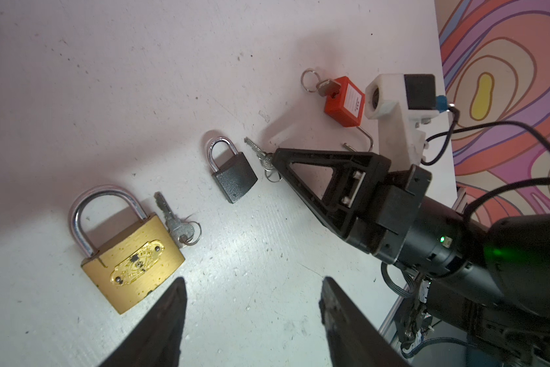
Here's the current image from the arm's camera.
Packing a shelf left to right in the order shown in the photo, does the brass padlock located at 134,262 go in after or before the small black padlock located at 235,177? before
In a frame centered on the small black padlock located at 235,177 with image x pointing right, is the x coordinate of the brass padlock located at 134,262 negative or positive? negative
